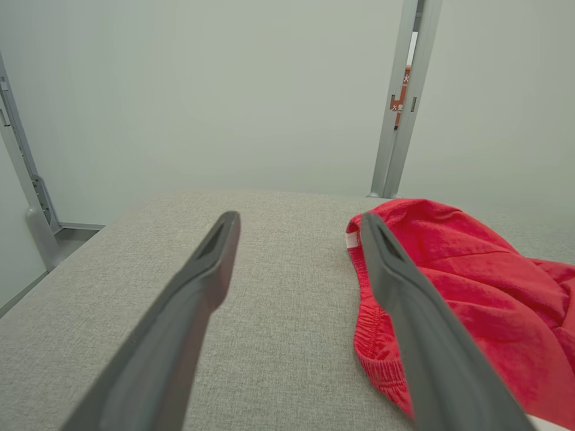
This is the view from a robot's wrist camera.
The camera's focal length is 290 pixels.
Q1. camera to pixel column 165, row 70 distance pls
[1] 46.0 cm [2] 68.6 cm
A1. 2

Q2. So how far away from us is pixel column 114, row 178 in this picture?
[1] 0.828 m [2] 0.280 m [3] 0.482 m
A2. 1

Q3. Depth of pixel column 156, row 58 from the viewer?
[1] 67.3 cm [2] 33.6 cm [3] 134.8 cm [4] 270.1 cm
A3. 1

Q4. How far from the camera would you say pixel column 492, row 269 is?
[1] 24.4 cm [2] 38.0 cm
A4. 1

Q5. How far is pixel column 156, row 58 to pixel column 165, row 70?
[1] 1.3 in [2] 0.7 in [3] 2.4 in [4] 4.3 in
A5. 1

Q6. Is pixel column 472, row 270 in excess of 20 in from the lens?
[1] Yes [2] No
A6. 2

